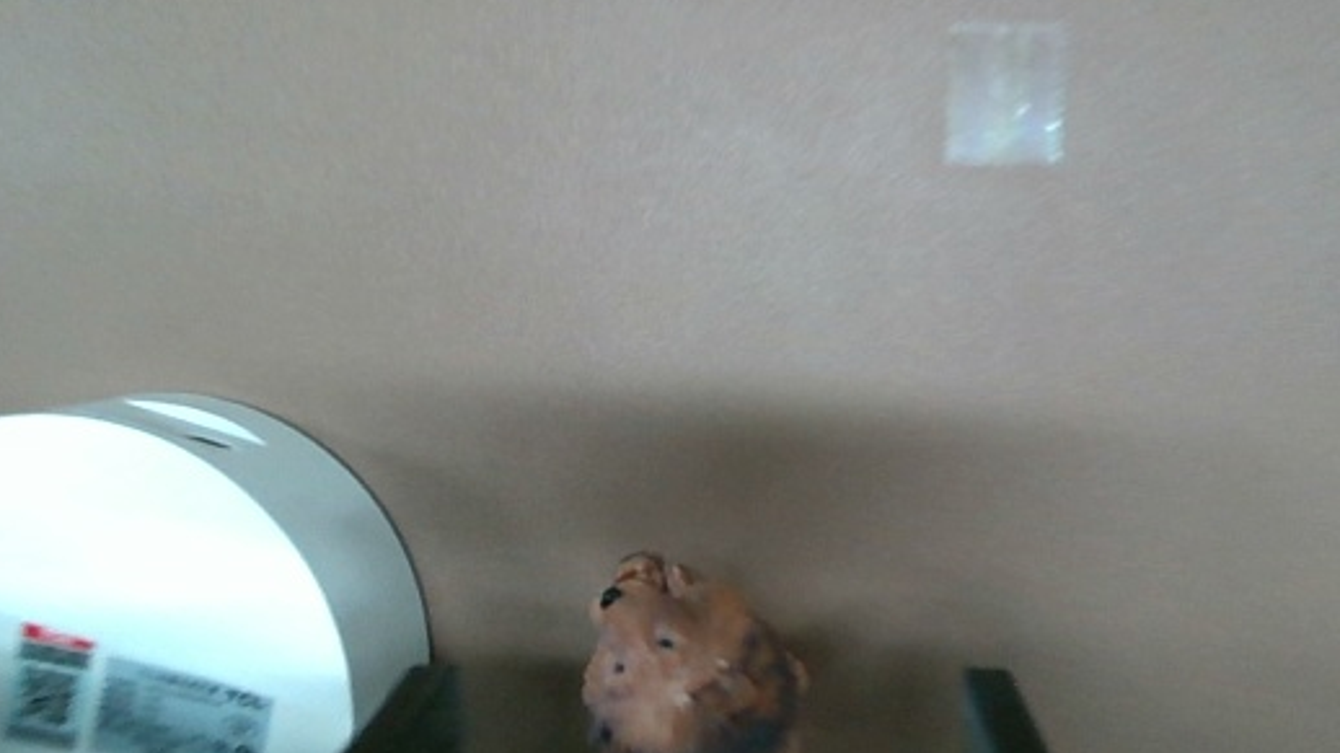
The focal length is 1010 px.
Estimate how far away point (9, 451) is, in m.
0.186
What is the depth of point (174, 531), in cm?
18.7
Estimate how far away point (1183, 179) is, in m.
0.211
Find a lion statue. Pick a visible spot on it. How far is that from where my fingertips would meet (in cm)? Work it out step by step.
Where the fingertips would meet: at (711, 703), depth ≈ 16.4 cm
Lion statue: at (694, 728), depth ≈ 14.6 cm
Forward = object depth - fingertip depth = 14.6 - 16.4 = -1.8 cm
Right of the fingertips ≈ -0.1 cm
Down from the fingertips ≈ -0.3 cm
Distance = √(forward² + right² + down²) = √((-1.8)² + (-0.1)² + (-0.3)²) = 1.8 cm
